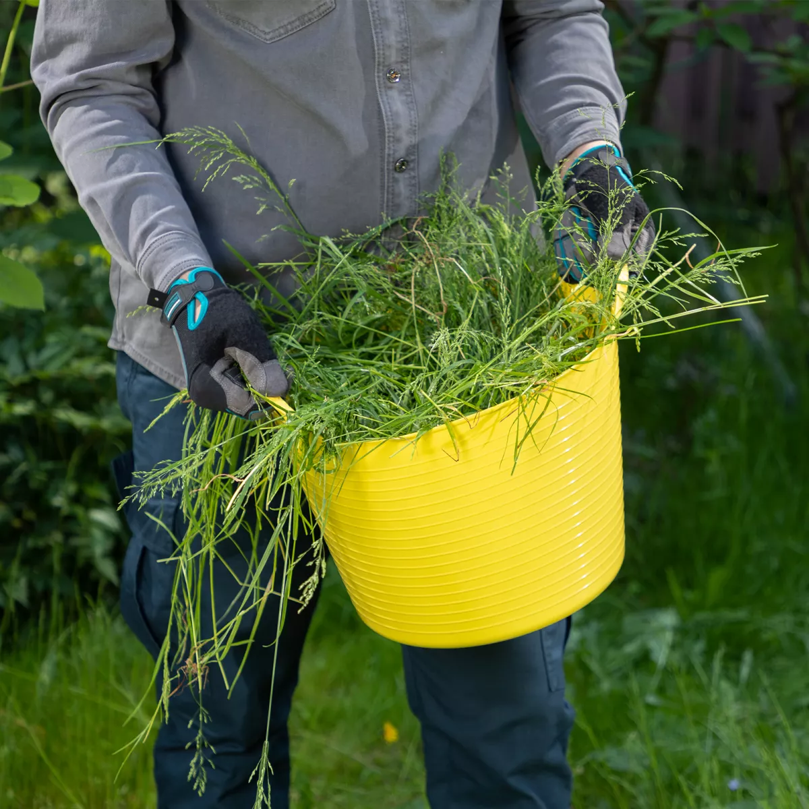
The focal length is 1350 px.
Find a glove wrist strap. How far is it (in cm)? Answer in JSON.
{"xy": [182, 294], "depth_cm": 136.9}
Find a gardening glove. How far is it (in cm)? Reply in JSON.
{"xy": [219, 344], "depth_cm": 135.4}
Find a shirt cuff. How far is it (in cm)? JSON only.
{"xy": [578, 132], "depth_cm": 154.0}
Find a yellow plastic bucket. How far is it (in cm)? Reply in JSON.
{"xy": [484, 516], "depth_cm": 130.0}
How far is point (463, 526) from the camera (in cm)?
130.3
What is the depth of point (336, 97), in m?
1.488
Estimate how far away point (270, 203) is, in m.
1.504
